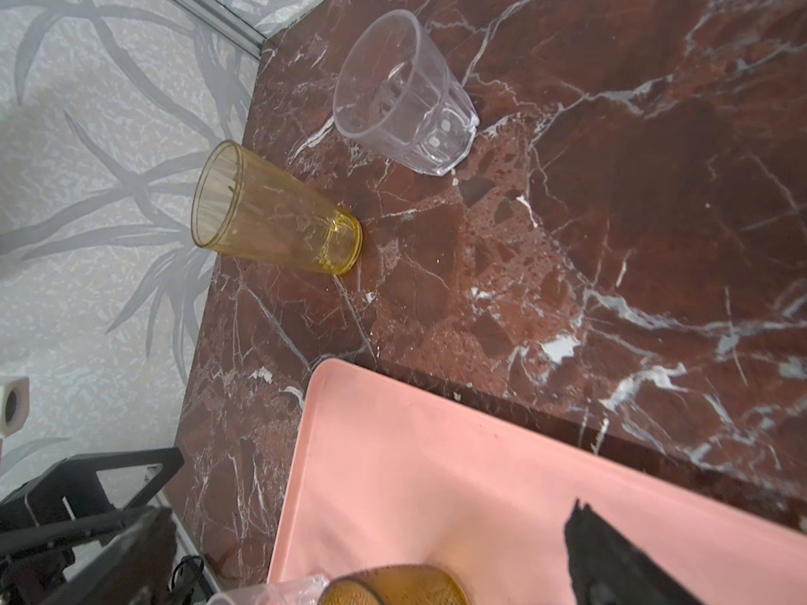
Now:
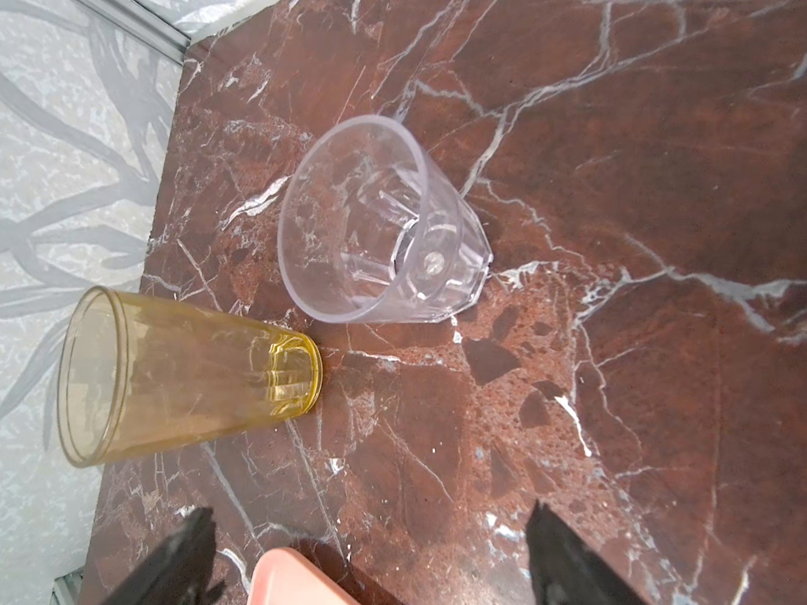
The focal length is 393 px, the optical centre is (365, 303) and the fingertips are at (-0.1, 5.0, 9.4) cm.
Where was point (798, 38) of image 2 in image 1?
out of view
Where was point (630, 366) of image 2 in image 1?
[561, 162]
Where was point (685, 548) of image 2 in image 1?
[591, 261]
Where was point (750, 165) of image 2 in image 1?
[633, 19]
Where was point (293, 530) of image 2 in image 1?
[338, 353]
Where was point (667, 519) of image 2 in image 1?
[581, 247]
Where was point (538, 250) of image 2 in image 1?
[508, 108]
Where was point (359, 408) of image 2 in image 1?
[387, 252]
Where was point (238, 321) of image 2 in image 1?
[309, 190]
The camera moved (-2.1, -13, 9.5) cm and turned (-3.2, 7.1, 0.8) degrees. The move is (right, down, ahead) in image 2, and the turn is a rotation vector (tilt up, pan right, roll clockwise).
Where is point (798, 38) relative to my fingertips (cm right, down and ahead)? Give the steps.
Match in image 1: out of view, so can't triangulate
Depth by eye ≈ 15.3 cm
Right of the camera ≈ 16.9 cm
Down from the camera ≈ -9.7 cm
From the fingertips = (right, down, depth) − fingertips = (16.9, -9.7, 15.3) − (-0.1, 5.0, 9.4) = (17.0, -14.7, 5.9) cm
Would closing now pinch that exact spot? no
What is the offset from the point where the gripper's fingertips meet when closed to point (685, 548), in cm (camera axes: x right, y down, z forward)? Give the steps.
Match in image 1: (591, 261)
Lens distortion: small
Corrected for the turn = (591, 261) rotated by (3.2, -7.1, -0.8) degrees = (531, 239)
Parallax in y = 239 − 548 = -309 px
Pixels from centre = 239 − 303 = -64 px
Depth = (focal length × move down − pixels from centre × move ahead) ÷ parallax = (393 × (-13) − (-64) × 9.5) ÷ (-309) = (-5109 − (-608)) ÷ (-309) = -4501 ÷ (-309) = 14.6 cm
Right of the camera ≈ 12.0 cm
Down from the camera ≈ 8.6 cm
From the fingertips = (right, down, depth) − fingertips = (12.0, 8.6, 14.6) − (-0.1, 5.0, 9.4) = (12.1, 3.6, 5.2) cm
Would closing now pinch that exact spot? no
